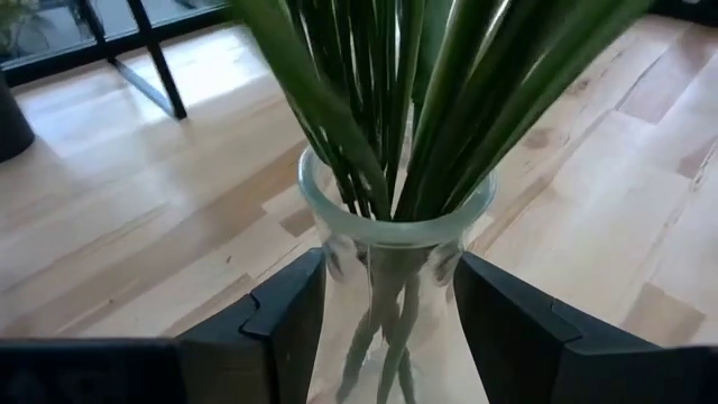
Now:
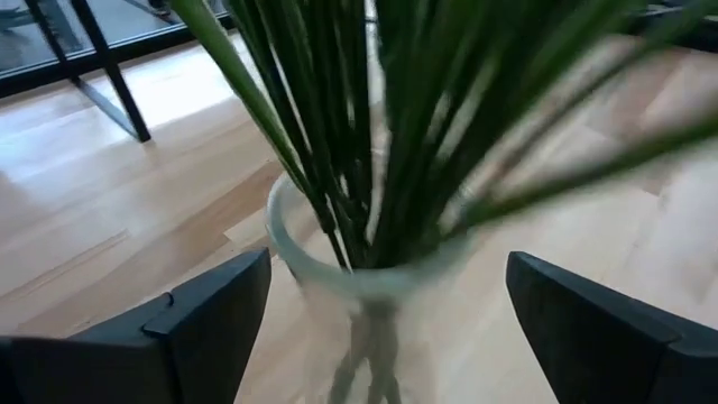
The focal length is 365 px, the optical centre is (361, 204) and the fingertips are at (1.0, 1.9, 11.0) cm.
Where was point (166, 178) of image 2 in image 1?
[204, 154]
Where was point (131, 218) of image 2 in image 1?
[173, 190]
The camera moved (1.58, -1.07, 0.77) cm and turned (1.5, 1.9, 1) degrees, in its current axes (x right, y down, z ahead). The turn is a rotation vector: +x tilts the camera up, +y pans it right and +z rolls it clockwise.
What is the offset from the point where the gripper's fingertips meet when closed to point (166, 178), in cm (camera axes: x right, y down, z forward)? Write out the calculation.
Match in image 1: (204, 154)
Lens distortion: small
Corrected for the turn = (204, 154) rotated by (-1.5, -1.9, -1) degrees = (189, 166)
Shift in x = 189 - 166 = 23 px
Pixels from centre = 189 - 361 = -172 px
Depth = (focal length * move right - pixels from centre * move ahead) / shift = (365 * 1.58 - (-172) * 0.77) / 23 = (576.7 - (-132.44)) / 23 = 709.14 / 23 = 30.8 cm
Right of the camera = (x - centre x) * depth / focal length = (166 - 361) * 30.8 / 365 = -16.5 cm
Down from the camera = (y - centre y) * depth / focal length = (178 - 204) * 30.8 / 365 = -2.2 cm
From the fingertips = (right, down, depth) - fingertips = (-16.5, -2.2, 30.8) - (1.0, 1.9, 11.0) = (-17.5, -4.1, 19.8) cm
Would the fingertips close on that exact spot? no
